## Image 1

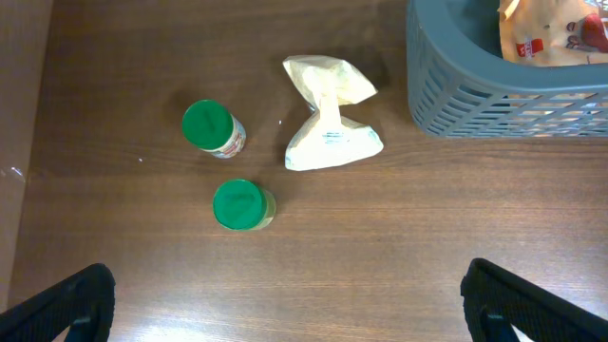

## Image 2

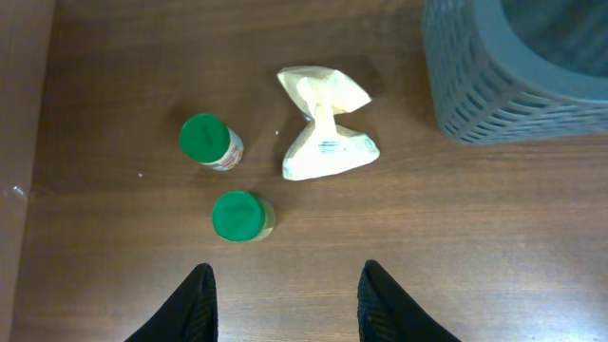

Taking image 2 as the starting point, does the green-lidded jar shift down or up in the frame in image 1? up
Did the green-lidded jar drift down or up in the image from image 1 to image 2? down
